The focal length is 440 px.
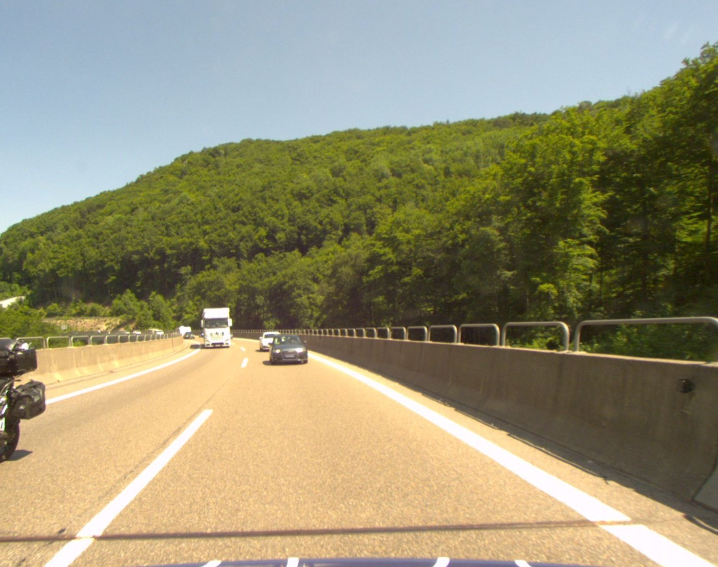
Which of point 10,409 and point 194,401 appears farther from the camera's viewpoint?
point 194,401

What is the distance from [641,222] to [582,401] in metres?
65.8

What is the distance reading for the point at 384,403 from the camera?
9041 mm

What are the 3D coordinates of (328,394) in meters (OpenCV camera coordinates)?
(-0.80, 2.66, 10.30)

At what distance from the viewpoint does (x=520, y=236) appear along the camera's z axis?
2546 inches

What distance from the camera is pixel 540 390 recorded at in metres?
6.35

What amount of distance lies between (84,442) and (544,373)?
6898mm

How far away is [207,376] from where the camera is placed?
52.2ft

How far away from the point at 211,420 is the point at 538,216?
5640 cm

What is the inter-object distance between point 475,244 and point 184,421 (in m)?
58.8

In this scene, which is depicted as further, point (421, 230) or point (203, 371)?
point (421, 230)

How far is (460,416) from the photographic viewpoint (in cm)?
763

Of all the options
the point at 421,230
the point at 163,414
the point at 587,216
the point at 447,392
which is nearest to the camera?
the point at 163,414

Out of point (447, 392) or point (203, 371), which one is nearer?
point (447, 392)

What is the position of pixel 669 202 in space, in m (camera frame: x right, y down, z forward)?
(33.18, -8.25, 56.09)

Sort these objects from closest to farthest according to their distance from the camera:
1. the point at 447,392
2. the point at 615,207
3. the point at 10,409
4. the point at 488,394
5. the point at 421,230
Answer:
the point at 10,409 < the point at 488,394 < the point at 447,392 < the point at 615,207 < the point at 421,230

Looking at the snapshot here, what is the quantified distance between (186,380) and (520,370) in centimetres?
1176

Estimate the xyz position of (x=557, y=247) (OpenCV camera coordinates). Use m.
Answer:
(21.19, -3.58, 53.95)

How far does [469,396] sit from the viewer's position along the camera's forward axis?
8.42 metres

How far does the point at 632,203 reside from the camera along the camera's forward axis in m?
57.3

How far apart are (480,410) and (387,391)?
3186 millimetres

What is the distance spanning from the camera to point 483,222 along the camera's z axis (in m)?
71.1

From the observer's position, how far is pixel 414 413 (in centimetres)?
800
